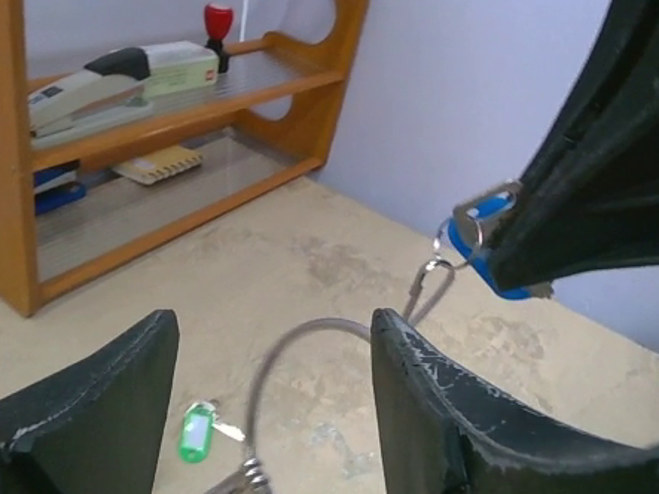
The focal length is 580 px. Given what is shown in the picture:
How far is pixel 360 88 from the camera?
31.30 inches

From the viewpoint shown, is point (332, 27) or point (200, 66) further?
point (332, 27)

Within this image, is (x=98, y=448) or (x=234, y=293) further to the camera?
(x=234, y=293)

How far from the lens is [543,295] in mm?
197

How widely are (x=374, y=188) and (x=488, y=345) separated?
1.021 ft

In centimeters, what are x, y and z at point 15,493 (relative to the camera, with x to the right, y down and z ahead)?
(-3.4, 2.6, 6.1)

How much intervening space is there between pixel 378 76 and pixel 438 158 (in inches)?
5.35

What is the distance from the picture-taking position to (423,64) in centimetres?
73.2

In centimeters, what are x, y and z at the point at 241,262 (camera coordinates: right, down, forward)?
(-9.8, 1.7, 64.4)

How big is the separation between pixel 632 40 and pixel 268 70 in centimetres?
64.9

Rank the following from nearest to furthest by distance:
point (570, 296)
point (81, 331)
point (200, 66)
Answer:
point (81, 331), point (200, 66), point (570, 296)

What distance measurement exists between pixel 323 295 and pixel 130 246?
0.212 meters

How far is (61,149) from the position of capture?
46.2 cm

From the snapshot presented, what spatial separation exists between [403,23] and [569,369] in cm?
45.2

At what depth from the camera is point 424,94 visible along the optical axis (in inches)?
29.37

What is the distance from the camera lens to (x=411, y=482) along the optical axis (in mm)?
99

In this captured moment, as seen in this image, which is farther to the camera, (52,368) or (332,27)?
(332,27)

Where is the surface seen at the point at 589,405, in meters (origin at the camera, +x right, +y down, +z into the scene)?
(0.251, 0.153, 0.573)

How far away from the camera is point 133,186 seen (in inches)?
28.62

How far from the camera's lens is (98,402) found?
0.284 ft

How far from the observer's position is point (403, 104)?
0.768 meters

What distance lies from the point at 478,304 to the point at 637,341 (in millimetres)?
214

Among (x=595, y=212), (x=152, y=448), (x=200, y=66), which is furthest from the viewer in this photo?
(x=200, y=66)
